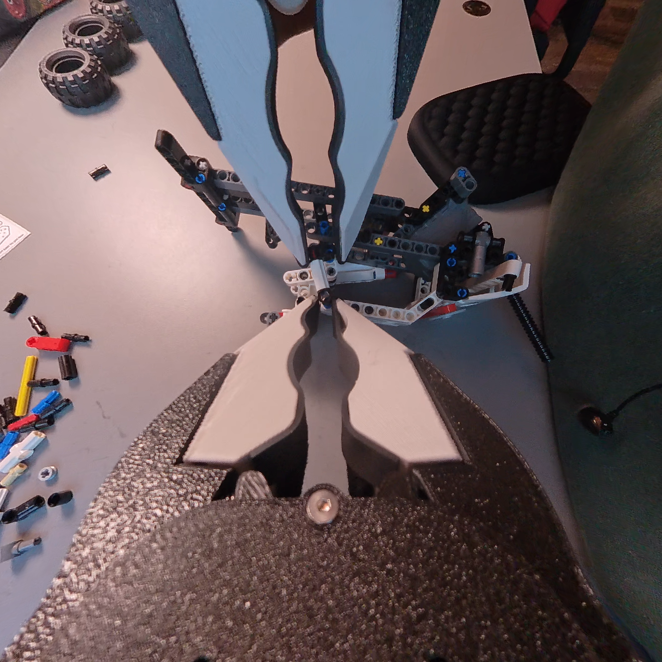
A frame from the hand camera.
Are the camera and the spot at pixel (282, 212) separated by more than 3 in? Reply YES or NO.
YES.

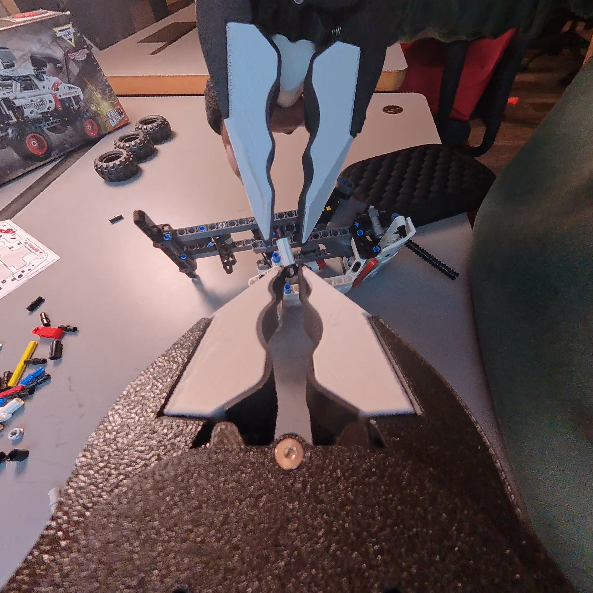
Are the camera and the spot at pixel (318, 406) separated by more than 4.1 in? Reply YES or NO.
NO.

